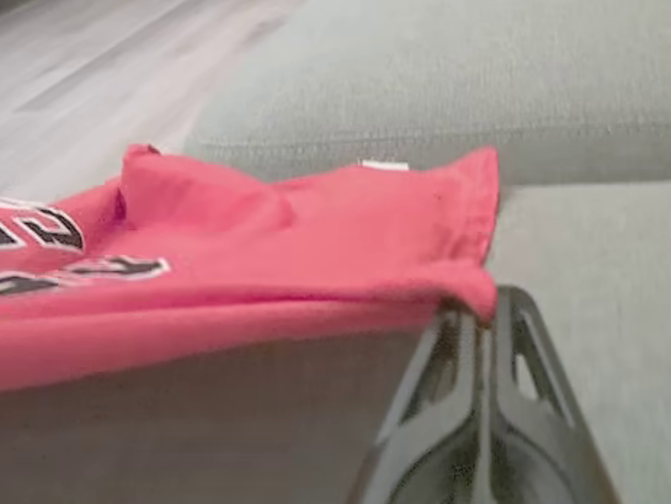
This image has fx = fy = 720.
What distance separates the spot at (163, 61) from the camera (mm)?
1967

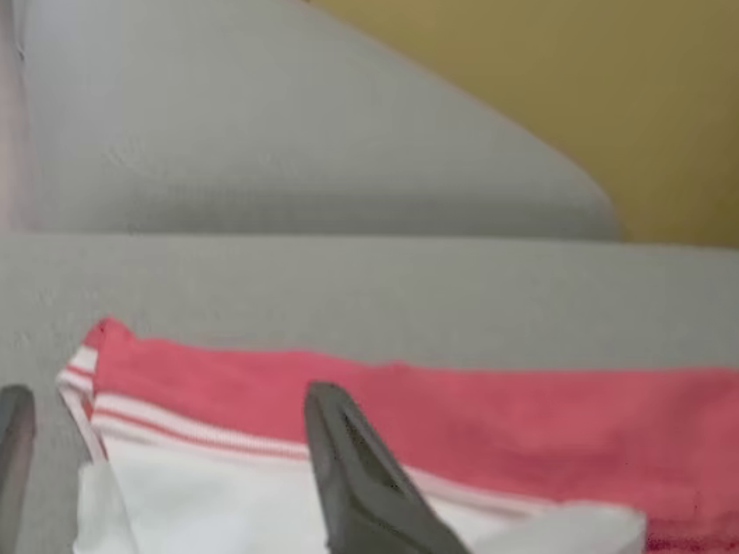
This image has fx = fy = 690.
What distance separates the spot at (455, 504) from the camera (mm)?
237

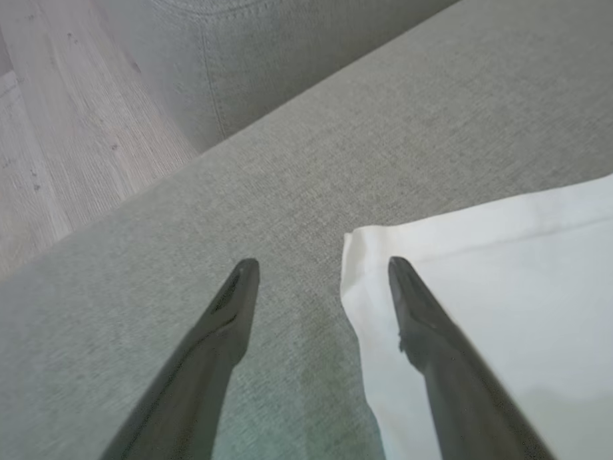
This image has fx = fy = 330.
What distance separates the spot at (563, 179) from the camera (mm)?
134

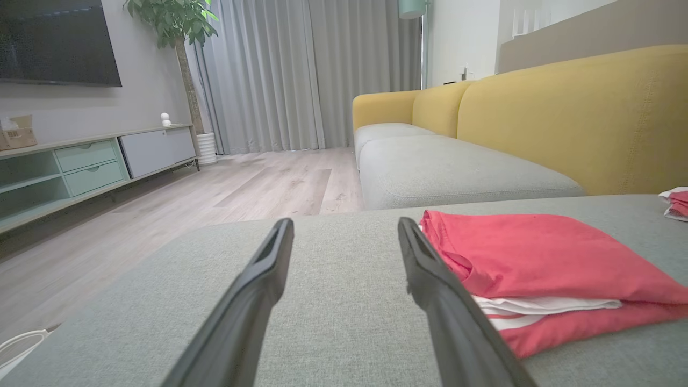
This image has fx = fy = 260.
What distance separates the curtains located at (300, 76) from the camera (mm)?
3471

